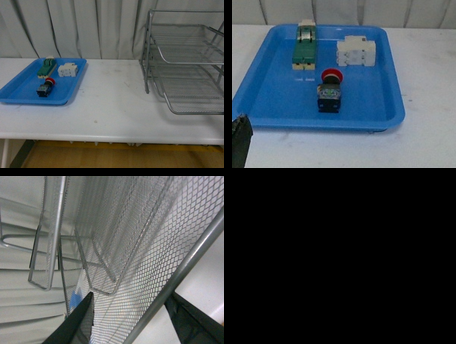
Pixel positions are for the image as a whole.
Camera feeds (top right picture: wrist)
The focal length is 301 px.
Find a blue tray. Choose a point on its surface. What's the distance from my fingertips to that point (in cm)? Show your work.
Where the fingertips would meet: at (366, 120), depth ≈ 10.2 cm
Blue tray: at (264, 97), depth ≈ 51.3 cm
Ahead = object depth - fingertip depth = 51.3 - 10.2 = 41.1 cm
Right of the fingertips ≈ -13.8 cm
Down from the fingertips ≈ 4.9 cm
Total distance = sqrt(ahead^2 + right^2 + down^2) = sqrt(41.1^2 + (-13.8)^2 + 4.9^2) = 43.6 cm
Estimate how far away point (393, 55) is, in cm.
64.8
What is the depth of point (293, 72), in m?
0.586
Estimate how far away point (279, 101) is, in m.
0.506
